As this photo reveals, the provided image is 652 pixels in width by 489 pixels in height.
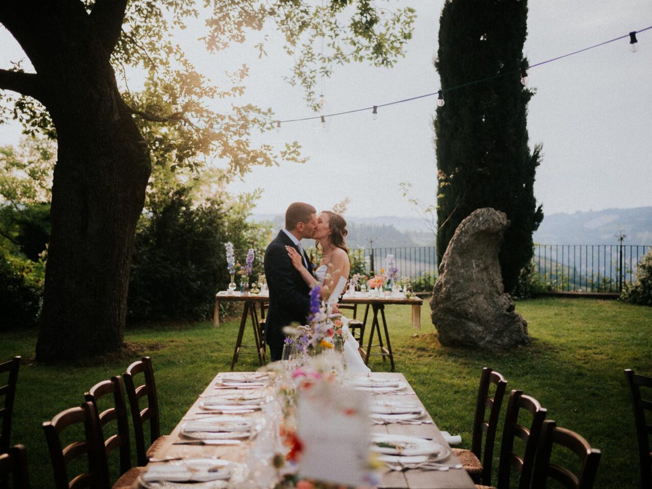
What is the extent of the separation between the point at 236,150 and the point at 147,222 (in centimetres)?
425

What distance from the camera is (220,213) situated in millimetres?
11607

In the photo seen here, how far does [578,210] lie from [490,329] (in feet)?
90.7

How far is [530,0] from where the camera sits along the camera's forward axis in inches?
399

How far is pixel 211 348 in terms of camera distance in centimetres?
802

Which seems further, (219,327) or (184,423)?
(219,327)

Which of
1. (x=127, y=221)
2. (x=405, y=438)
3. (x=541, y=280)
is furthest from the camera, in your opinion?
(x=541, y=280)

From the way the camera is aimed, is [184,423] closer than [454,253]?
Yes

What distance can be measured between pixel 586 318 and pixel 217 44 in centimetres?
936

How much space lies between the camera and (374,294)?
7.67 metres

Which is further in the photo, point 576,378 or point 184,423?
point 576,378

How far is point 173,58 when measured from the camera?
30.0 feet

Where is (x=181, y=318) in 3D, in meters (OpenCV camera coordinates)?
(-3.34, 1.71, 10.86)

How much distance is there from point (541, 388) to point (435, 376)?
1.26 m

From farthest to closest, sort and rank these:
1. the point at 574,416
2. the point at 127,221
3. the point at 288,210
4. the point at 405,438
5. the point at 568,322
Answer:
the point at 568,322, the point at 127,221, the point at 574,416, the point at 288,210, the point at 405,438

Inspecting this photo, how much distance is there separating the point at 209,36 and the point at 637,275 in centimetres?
1155

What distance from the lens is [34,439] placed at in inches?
169

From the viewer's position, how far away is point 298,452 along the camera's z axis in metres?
1.15

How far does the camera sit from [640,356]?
23.5 feet

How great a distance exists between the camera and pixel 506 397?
18.2 ft

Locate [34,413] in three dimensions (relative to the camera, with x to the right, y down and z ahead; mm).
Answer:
(-3082, 1787, 4938)

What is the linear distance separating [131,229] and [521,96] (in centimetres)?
846

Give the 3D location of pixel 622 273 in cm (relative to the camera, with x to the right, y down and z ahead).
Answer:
(837, 81, 1376)
